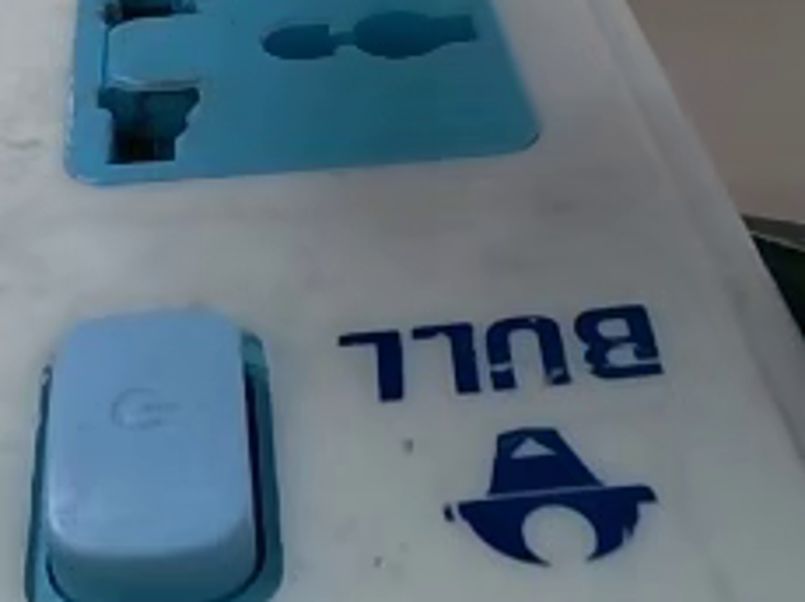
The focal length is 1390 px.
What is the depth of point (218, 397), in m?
0.072
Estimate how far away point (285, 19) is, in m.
0.106
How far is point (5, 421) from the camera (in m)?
0.075
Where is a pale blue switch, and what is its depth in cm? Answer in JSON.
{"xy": [148, 453], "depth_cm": 7.1}
